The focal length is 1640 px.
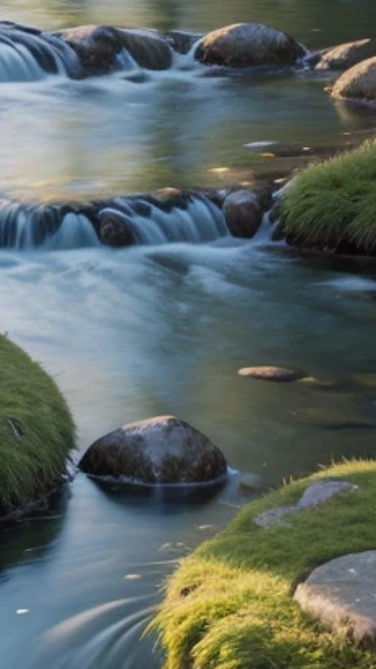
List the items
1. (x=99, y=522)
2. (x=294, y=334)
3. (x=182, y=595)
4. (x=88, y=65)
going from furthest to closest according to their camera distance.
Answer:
(x=88, y=65) > (x=294, y=334) > (x=99, y=522) > (x=182, y=595)

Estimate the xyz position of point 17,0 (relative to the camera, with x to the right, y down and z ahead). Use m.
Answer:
(-2.17, -4.24, 20.49)

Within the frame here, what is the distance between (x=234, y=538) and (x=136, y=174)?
7417mm

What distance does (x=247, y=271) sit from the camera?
37.2 ft

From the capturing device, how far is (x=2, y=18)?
761 inches

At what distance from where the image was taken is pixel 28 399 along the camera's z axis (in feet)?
26.4

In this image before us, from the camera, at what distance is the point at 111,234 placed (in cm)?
1185

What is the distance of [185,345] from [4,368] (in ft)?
6.19

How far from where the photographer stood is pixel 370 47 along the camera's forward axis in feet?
56.6

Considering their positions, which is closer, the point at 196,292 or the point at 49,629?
the point at 49,629

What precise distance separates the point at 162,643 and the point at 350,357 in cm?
391

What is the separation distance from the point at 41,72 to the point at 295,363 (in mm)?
8681

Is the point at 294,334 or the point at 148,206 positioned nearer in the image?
the point at 294,334

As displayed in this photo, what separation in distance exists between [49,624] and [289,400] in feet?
9.42

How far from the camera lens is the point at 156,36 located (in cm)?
1804

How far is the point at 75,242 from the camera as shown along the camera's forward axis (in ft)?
38.7

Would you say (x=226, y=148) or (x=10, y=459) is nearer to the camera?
(x=10, y=459)

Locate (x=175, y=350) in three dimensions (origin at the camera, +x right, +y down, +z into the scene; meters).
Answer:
(-0.07, 0.10, 9.89)

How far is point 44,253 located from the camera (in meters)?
11.6

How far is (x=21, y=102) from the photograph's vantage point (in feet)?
53.4

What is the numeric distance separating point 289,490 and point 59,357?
320 cm

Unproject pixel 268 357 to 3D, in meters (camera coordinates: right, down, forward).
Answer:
(0.47, 0.13, 9.75)

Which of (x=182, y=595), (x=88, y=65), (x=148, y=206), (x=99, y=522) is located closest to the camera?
(x=182, y=595)
